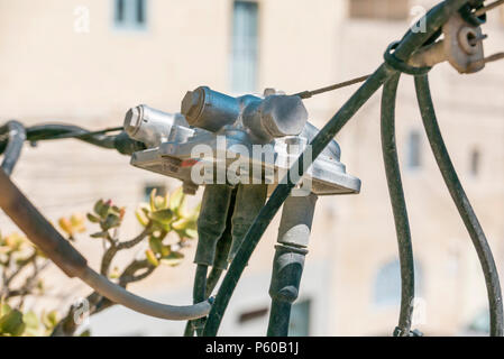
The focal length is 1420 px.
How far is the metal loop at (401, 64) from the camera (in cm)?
91.8
